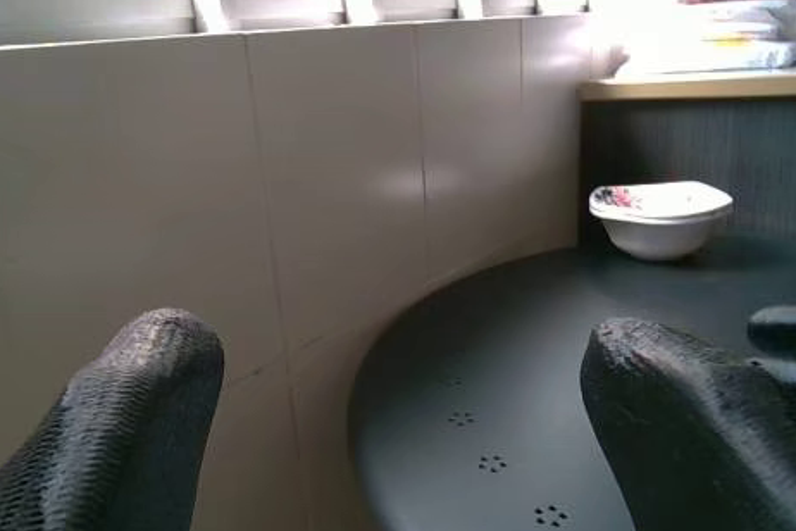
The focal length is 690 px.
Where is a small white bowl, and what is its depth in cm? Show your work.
Pixel: (659, 223)
Endpoints: (603, 225), (725, 217)
Size in the image = √((725 − 603)² + (225 − 217)²) = 122 px
True size ≈ 11.0 cm
Depth = focal length × true size ÷ size in the image = 690 × 11.0 ÷ 122 = 62.2 cm
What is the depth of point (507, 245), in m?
0.76
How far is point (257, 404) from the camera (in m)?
0.50
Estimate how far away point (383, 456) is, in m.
0.41
